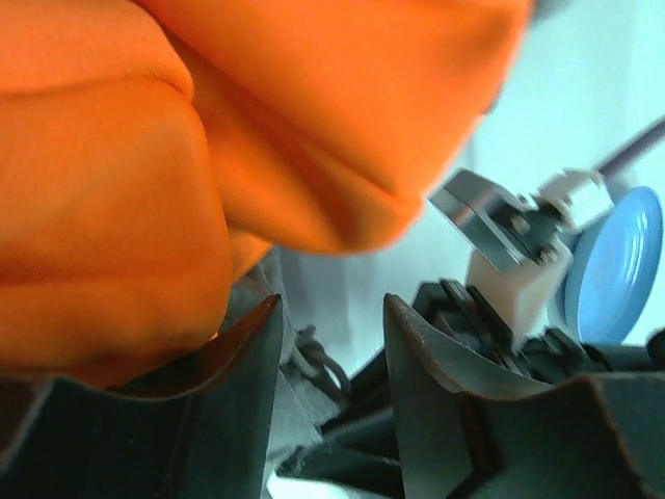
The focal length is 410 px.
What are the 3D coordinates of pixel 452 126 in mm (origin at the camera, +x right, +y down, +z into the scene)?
(27, -29, 93)

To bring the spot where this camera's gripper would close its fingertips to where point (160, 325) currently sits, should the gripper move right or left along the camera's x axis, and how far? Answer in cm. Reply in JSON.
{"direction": "left", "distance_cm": 3.6}

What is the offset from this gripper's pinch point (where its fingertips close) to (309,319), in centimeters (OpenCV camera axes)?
(-1.6, 2.5, 11.2)

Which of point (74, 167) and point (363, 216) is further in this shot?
point (363, 216)

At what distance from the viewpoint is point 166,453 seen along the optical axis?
57 mm

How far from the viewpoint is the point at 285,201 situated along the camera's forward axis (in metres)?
0.101

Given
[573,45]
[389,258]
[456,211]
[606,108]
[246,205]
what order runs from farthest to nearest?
1. [606,108]
2. [573,45]
3. [389,258]
4. [456,211]
5. [246,205]

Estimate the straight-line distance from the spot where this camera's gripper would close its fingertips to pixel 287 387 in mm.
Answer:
53

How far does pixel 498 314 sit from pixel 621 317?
17.88 inches

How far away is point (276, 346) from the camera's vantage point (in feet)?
0.449

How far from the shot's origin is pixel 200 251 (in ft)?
0.290

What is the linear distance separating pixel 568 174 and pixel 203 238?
0.137 metres

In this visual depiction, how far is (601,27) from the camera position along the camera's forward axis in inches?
15.04

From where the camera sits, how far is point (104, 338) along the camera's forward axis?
0.081 metres

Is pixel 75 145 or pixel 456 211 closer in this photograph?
pixel 75 145

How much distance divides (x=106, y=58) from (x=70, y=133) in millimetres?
15

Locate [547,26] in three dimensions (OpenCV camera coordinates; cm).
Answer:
(17.7, -19.0, 33.7)

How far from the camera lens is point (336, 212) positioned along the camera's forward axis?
0.104 meters

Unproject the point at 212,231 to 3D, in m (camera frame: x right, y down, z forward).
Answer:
(-0.027, -0.005, 0.089)

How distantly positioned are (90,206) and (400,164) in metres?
0.062

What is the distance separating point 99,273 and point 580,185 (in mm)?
155

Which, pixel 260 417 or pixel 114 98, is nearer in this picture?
pixel 114 98

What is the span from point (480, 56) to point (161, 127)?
67 mm

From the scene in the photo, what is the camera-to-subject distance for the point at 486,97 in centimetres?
9.3

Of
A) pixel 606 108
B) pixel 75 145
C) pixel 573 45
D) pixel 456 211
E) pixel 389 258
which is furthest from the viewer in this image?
pixel 606 108

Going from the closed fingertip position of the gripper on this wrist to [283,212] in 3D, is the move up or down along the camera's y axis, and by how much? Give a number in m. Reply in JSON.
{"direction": "up", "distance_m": 0.028}

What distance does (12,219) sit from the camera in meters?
0.066
